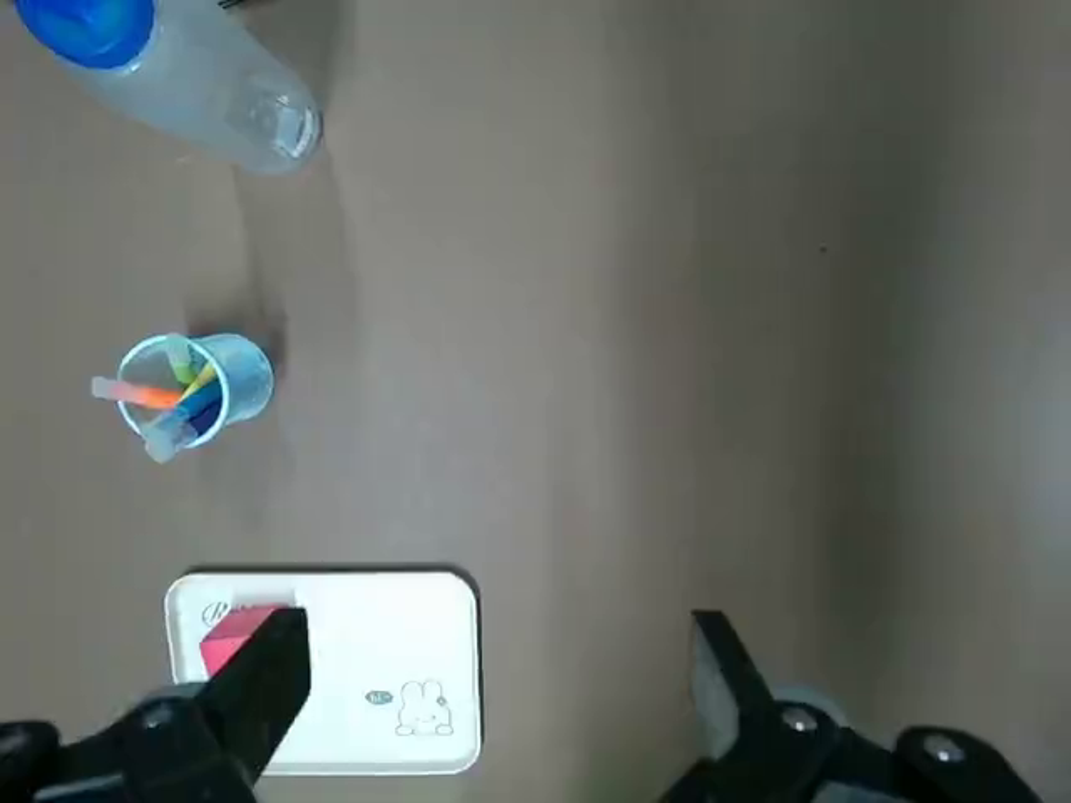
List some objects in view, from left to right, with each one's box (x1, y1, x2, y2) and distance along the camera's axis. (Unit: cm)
clear plastic bottle: [17, 0, 321, 174]; 36.0 cm
light blue cup: [117, 333, 274, 448]; 55.0 cm
white rectangular tray: [164, 570, 482, 775]; 64.9 cm

